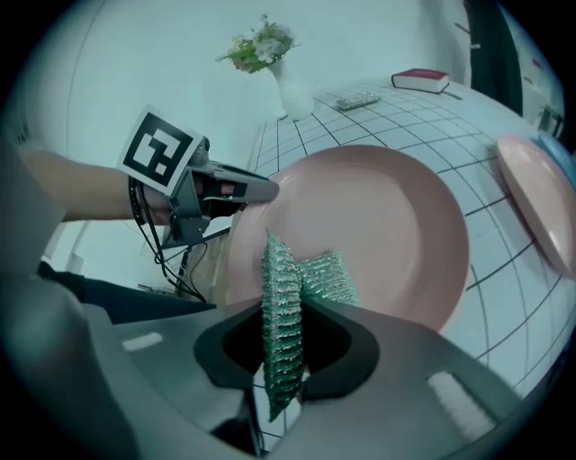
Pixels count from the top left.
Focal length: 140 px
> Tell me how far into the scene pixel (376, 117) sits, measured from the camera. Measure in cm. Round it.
about 22 cm
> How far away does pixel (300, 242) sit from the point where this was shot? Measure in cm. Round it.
about 16 cm
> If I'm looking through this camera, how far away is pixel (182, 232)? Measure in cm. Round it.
about 14 cm
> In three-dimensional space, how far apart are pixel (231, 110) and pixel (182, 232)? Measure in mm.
about 765 mm
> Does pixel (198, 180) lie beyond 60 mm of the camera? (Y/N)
Y
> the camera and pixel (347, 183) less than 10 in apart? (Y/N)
Y
